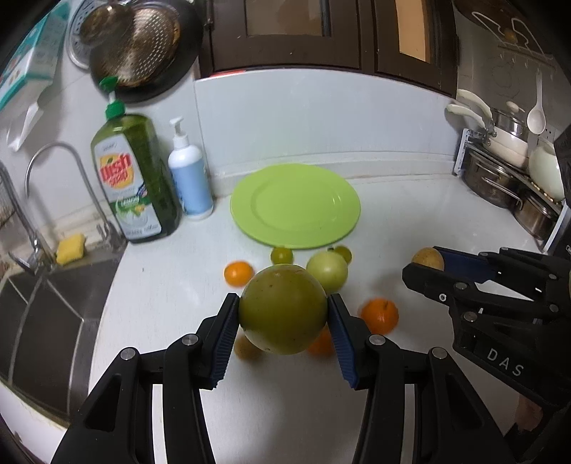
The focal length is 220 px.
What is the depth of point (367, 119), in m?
0.407
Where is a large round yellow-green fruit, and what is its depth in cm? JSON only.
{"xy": [283, 309], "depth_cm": 9.4}
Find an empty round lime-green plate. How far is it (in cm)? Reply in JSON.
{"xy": [332, 228], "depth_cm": 32.5}
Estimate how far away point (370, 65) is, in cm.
37.0
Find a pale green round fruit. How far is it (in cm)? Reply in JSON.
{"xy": [327, 271], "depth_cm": 22.9}
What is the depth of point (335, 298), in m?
0.108
